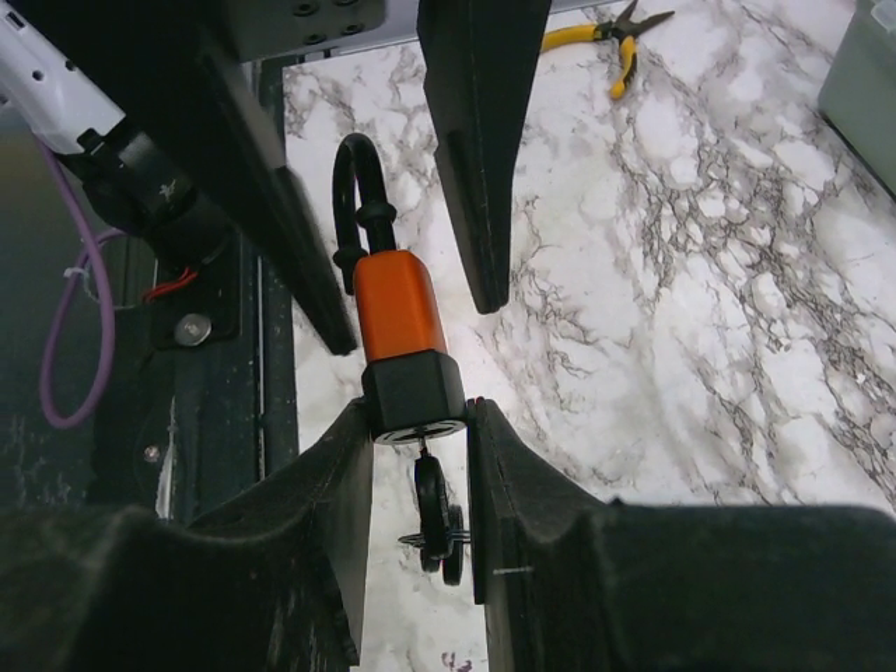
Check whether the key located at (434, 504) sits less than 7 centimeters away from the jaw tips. Yes
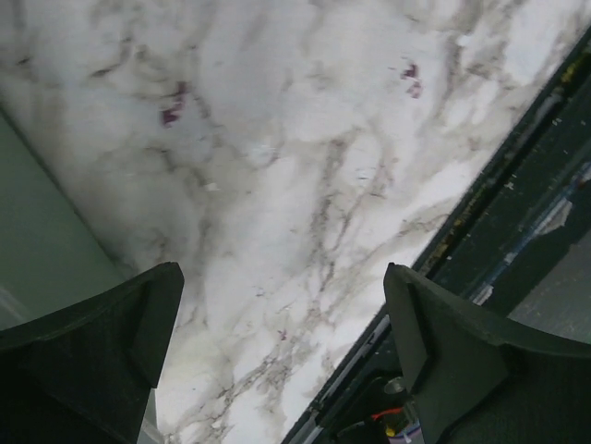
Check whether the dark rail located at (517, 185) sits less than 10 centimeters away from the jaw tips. No
